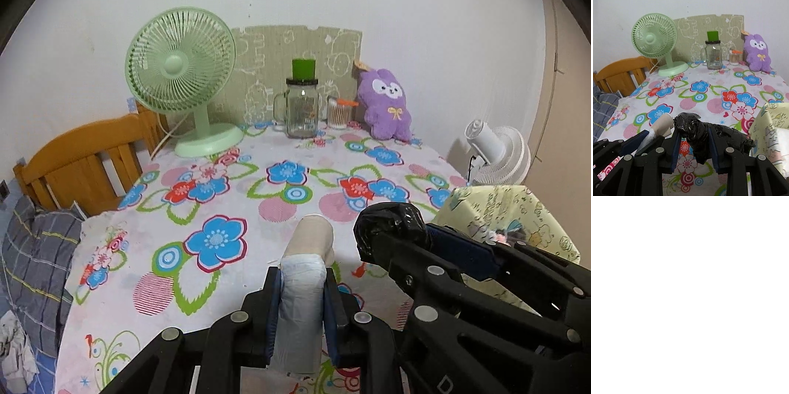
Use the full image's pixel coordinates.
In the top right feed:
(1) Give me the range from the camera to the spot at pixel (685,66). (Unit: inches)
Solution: 21.8 in
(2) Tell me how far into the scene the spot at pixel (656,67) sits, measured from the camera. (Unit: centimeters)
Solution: 67.1 cm
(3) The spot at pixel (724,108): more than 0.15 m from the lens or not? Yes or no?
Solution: Yes
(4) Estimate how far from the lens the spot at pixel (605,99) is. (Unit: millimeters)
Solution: 753 mm
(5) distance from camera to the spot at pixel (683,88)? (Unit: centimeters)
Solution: 40.8 cm
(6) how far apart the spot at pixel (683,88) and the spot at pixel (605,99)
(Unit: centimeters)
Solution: 83.4 cm
